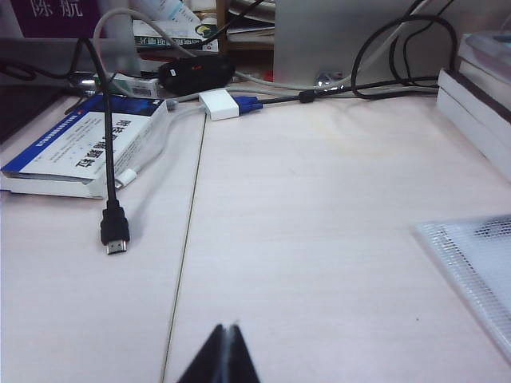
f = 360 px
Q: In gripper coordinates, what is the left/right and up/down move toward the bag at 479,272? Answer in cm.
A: 16.7 cm to the right and 10.2 cm down
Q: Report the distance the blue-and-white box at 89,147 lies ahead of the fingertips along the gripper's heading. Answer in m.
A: 0.267 m
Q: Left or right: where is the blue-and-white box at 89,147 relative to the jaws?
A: left
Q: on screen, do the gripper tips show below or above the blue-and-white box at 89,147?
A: below
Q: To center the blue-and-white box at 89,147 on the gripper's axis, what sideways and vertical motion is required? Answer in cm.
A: 16.3 cm to the left and 5.5 cm down
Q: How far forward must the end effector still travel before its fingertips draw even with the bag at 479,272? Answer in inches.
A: 5.6 in
